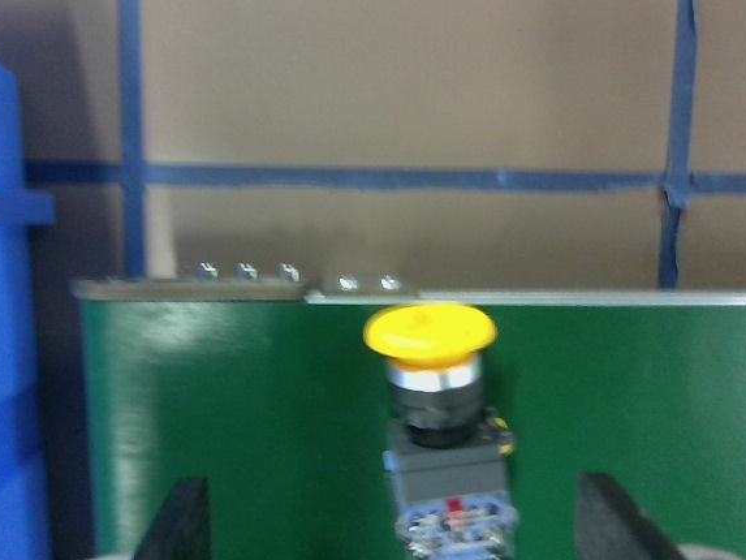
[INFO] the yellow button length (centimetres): 4.4
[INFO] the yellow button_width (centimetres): 2.2
